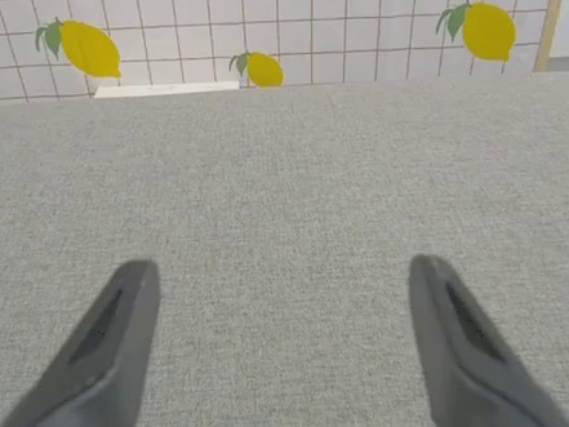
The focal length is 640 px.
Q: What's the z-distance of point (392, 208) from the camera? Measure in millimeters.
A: 319
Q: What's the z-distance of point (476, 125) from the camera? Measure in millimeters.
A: 392
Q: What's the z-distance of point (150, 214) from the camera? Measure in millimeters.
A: 323
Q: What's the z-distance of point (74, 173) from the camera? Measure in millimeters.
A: 362
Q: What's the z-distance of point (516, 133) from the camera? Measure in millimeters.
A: 380
